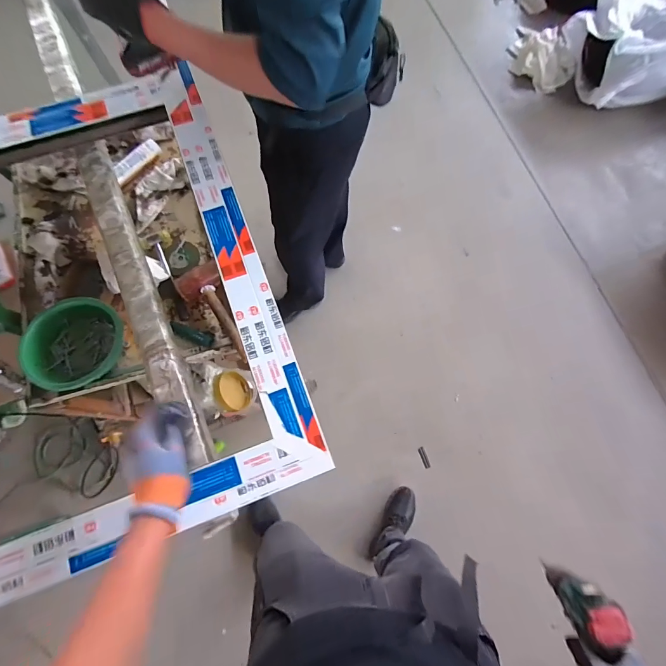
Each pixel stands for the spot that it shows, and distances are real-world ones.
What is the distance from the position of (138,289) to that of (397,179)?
1.508 metres

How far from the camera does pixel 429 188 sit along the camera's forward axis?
1.836 m

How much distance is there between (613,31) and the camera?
5.631 ft

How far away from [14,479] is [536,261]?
251.2 cm

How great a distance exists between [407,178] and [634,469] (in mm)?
1723

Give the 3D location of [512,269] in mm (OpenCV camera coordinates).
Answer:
(916, -323, 1814)

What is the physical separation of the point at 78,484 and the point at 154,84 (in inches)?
55.08

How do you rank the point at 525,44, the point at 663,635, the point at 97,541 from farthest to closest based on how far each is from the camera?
the point at 525,44 > the point at 663,635 > the point at 97,541

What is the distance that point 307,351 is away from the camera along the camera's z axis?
1557 millimetres

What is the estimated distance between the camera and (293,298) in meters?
1.415

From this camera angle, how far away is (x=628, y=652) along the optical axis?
0.478 metres

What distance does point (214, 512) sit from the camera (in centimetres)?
53.5

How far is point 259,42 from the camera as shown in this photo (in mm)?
487

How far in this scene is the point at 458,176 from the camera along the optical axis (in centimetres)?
179.7

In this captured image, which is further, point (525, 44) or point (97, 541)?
point (525, 44)

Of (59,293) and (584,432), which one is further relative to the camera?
(584,432)

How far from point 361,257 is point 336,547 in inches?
54.87

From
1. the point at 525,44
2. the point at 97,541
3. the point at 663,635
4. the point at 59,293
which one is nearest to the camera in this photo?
the point at 97,541

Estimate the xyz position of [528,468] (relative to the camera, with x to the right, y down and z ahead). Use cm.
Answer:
(107.6, 74.5, 195.1)

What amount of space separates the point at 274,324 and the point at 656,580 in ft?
6.866

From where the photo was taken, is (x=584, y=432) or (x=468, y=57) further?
(x=468, y=57)

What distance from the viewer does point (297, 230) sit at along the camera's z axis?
3.285 feet

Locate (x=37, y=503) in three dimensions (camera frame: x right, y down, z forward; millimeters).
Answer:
(-1275, 735, 1532)
